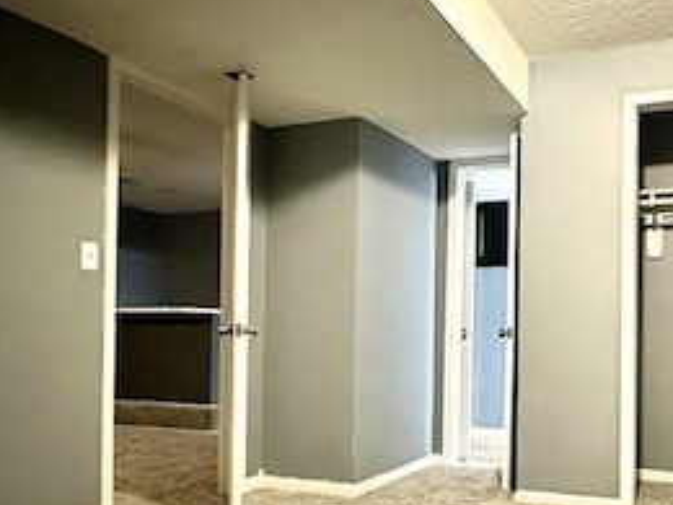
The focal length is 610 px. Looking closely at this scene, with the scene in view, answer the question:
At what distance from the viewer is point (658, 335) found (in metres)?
3.31

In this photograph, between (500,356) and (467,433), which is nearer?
(467,433)

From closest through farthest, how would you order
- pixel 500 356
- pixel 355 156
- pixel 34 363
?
pixel 34 363, pixel 355 156, pixel 500 356

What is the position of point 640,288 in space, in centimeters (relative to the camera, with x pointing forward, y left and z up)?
(342, -187, -22)

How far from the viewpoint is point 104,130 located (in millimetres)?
2998

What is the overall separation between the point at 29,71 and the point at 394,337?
2.12m

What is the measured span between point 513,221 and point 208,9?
1667 millimetres

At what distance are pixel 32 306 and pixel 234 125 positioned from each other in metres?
1.12

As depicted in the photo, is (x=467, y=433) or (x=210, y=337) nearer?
(x=467, y=433)

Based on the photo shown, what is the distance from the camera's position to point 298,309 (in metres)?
3.67

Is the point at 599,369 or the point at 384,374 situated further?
the point at 384,374

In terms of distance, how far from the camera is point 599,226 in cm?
287

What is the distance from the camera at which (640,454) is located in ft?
10.7

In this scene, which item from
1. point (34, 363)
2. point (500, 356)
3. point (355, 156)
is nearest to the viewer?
point (34, 363)

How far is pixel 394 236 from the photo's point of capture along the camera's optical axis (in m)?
3.82

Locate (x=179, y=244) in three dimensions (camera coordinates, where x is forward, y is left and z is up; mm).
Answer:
(7896, 1646, 3)

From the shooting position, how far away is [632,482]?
8.71 ft

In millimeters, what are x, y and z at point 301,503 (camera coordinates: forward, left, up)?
(3136, 142, -1303)

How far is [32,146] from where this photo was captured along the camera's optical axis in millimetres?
2752

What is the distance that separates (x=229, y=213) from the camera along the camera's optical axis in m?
3.18

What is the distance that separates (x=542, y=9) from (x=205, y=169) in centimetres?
378

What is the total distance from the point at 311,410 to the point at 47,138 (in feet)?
5.78

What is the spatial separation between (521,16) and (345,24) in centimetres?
87
